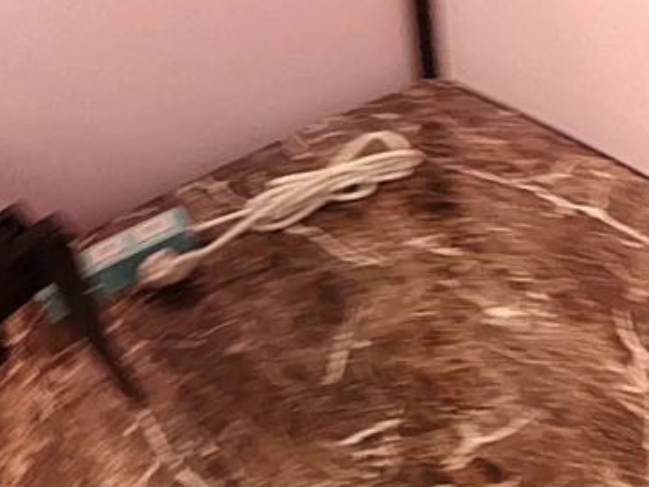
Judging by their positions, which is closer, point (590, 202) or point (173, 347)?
point (173, 347)

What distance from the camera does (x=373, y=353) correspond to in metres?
0.452

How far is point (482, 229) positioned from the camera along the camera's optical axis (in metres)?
0.545

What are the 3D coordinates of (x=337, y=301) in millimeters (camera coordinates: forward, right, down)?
(505, 10, 47)

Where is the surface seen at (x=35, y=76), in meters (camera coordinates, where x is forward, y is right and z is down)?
(0.612, -0.317, -0.187)

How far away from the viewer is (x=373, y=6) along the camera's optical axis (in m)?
0.792

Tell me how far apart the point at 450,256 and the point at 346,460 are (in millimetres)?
213

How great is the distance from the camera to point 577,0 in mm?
587

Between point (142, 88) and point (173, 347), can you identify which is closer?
point (173, 347)

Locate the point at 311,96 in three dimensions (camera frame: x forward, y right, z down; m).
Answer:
(0.806, -0.018, -0.196)

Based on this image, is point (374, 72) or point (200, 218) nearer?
point (200, 218)

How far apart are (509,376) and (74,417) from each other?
1.111ft

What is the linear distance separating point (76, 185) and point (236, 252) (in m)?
0.249

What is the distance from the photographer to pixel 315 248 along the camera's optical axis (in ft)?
1.853

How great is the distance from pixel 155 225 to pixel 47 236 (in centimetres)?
34.9

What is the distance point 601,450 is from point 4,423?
0.468 meters

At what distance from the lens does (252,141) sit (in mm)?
791

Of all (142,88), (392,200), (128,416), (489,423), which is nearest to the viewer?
(489,423)

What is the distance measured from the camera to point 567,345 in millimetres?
420

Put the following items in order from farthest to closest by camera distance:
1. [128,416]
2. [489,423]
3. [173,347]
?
[173,347] > [128,416] > [489,423]

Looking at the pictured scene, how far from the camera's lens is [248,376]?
45.8 cm

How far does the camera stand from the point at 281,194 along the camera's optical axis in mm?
587

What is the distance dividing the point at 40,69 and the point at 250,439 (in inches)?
18.26
